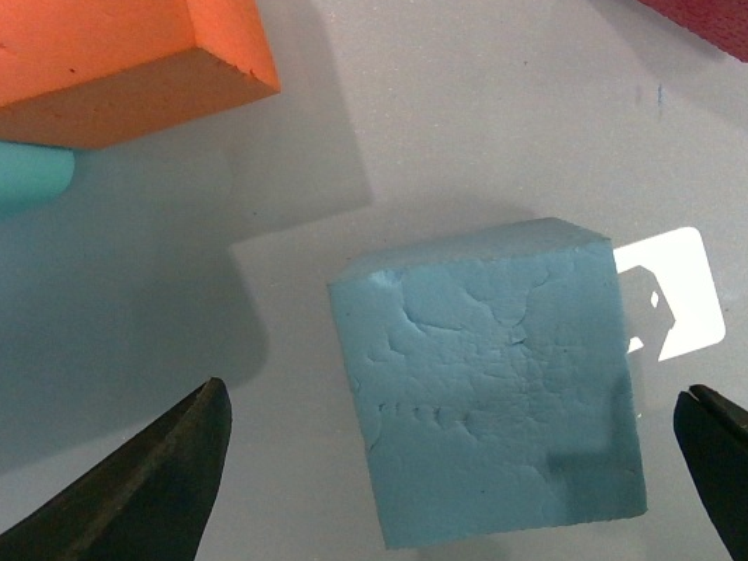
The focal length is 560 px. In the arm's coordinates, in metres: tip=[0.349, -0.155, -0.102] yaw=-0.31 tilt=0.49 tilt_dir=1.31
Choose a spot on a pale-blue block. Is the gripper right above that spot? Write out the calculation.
Pale-blue block: at (489, 387)
Going straight down, the gripper lands at: (443, 390)
Gap right in the picture ≈ 0.009 m
Gap up in the picture ≈ 0.001 m
Picture right, in the arm's axes = (cos(yaw), sin(yaw)) = (cos(-0.31), sin(-0.31)) = (0.952, -0.305)
Picture up, in the arm's axes = (-sin(yaw), cos(yaw)) = (0.305, 0.952)
Move = gap right × picture right + gap up × picture up = 0.009 × (0.952, -0.305) + 0.001 × (0.305, 0.952) = (0.009, -0.002) m
New position = tip + move = (0.349, -0.155) + (0.009, -0.002) = (0.358, -0.157) m
Distance to move = √(0.009² + (-0.002)²) = 0.009 m
Lined up (within 0.02 m)? 0.009 < 0.02, so yes
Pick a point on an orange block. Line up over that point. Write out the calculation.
Orange block: at (89, 23)
Going straight down, the gripper lands at: (443, 390)
Gap right in the picture ≈ -0.072 m
Gap up in the picture ≈ 0.071 m
Picture right, in the arm's axes = (cos(yaw), sin(yaw)) = (cos(-0.31), sin(-0.31)) = (0.952, -0.305)
Picture up, in the arm's axes = (-sin(yaw), cos(yaw)) = (0.305, 0.952)
Move = gap right × picture right + gap up × picture up = -0.072 × (0.952, -0.305) + 0.071 × (0.305, 0.952) = (-0.047, 0.090) m
New position = tip + move = (0.349, -0.155) + (-0.047, 0.090) = (0.302, -0.065) m
Distance to move = √((-0.047)² + 0.090²) = 0.102 m
Already lined up (within 0.02 m)? 0.102 ≥ 0.02, so no
